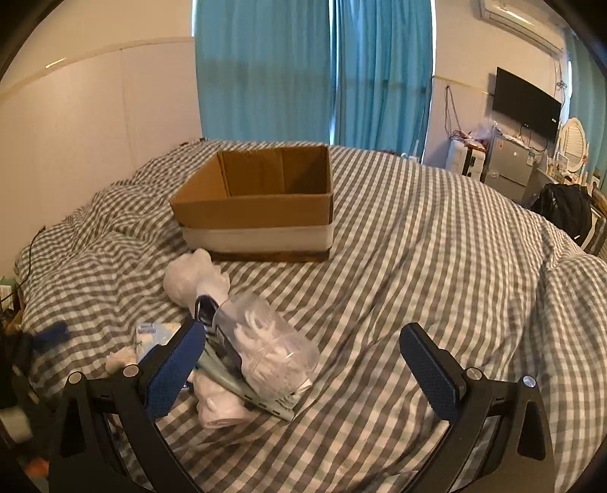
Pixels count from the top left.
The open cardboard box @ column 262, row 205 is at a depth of 10.5 inches.
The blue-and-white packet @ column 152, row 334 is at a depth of 7.4 inches.
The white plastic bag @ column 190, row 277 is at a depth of 9.7 inches.
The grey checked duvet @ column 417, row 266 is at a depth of 11.1 inches.
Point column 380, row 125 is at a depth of 76.2 inches.
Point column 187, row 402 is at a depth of 6.9 inches.
